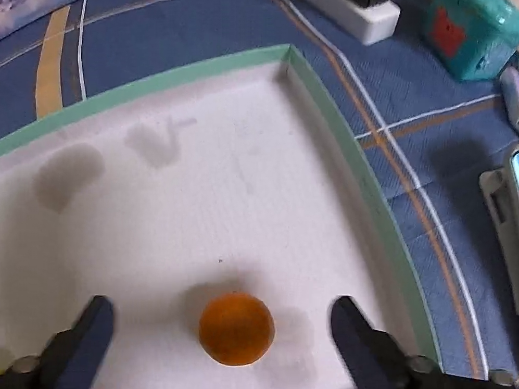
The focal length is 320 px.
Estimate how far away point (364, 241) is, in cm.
16.9
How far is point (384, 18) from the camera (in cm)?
20.8
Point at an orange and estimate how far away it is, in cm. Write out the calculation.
Pixel: (236, 336)
Endpoints: (198, 329), (275, 329)
Size in the image = 275 - 198 = 77 px
Physical size ~ 3.5 cm
Distance from the camera = focal length * physical size / size in the image = 320 * 3.5 / 77 = 14.5 cm
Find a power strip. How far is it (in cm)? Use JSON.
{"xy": [344, 2], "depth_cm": 21.6}
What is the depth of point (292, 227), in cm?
17.7
